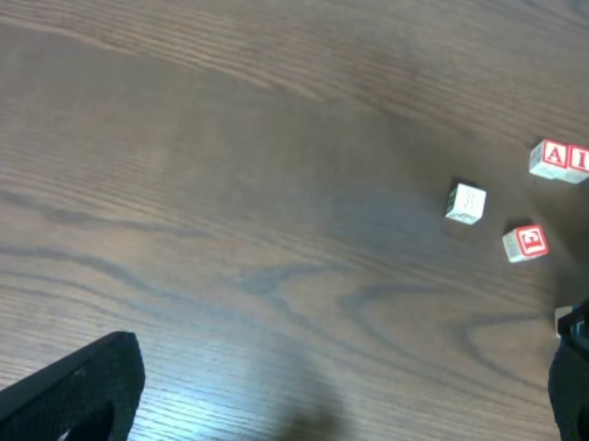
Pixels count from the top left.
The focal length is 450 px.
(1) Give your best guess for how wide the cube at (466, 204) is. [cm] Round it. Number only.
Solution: 3
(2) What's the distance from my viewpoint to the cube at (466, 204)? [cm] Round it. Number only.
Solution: 45
